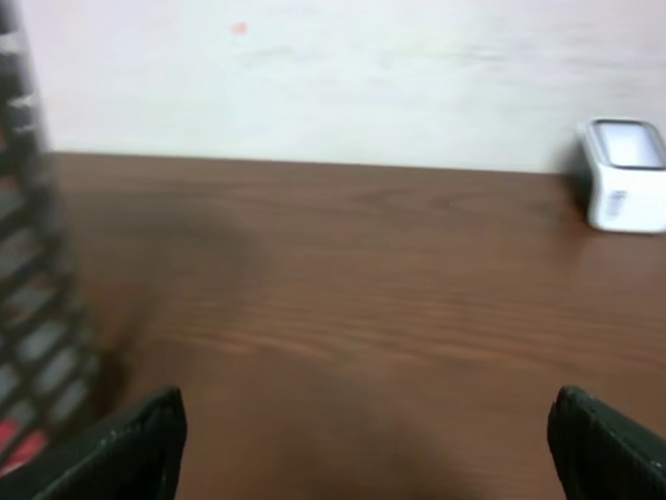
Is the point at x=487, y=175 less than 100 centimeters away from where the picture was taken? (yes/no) yes
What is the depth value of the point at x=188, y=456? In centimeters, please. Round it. The camera is 26 centimeters from the point at x=188, y=456.
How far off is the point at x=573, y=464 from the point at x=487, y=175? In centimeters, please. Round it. My estimate is 53 centimeters.
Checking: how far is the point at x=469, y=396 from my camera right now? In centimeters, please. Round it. About 29 centimeters from the camera.
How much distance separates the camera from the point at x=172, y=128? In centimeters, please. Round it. About 62 centimeters from the camera.
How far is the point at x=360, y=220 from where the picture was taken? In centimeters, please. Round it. It's 49 centimeters away.
